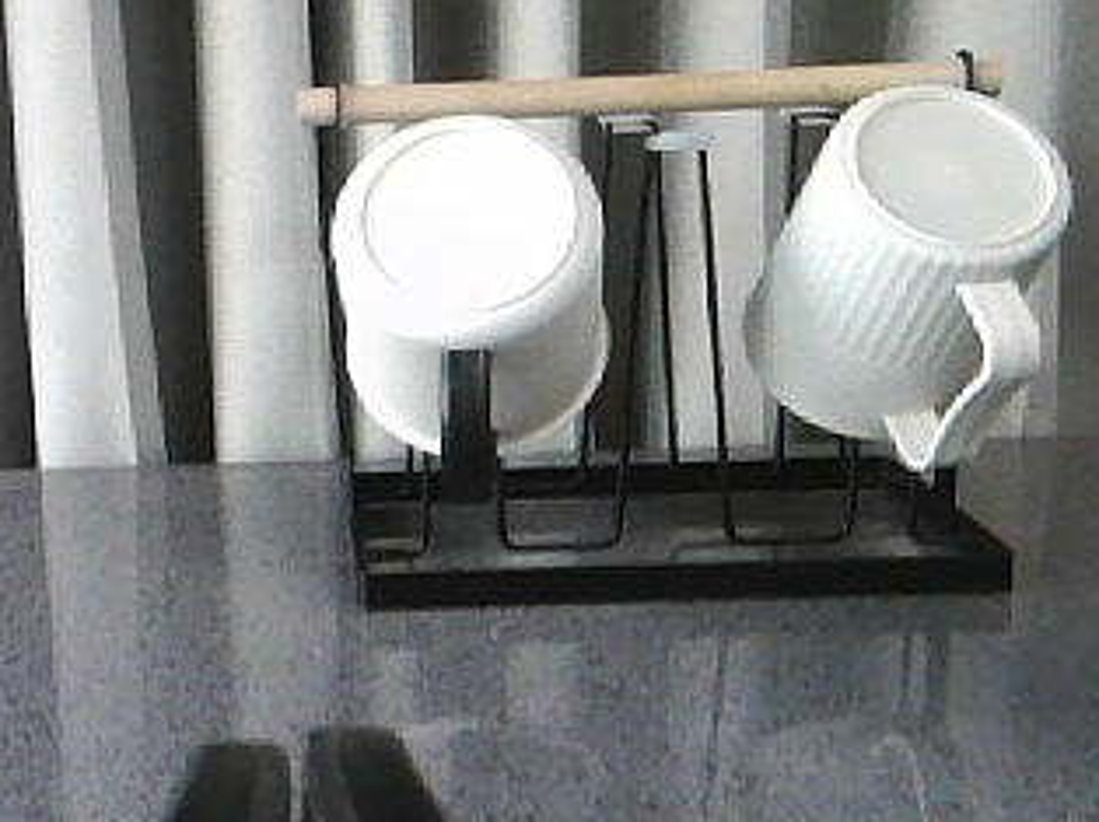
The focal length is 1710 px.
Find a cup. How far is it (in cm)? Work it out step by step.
Pixel: (883, 323)
Edges: (846, 434), (1001, 105)
Apparent size = √((1001 - 846)² + (434 - 105)²) = 364 px
Physical size ≈ 11.7 cm
Distance = focal length × physical size / apparent size = 1710 × 11.7 / 364 = 55.0 cm
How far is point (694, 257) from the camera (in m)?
0.73
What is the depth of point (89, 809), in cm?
45.7
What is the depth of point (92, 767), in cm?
48.2
